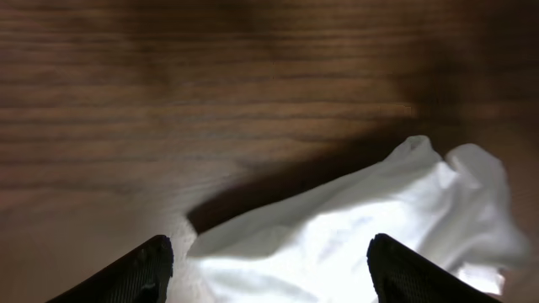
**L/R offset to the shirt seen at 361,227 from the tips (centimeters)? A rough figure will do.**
Right: 6 centimetres

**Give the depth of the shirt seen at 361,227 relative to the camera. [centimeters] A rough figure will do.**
~18 centimetres

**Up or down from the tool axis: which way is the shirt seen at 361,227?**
Down

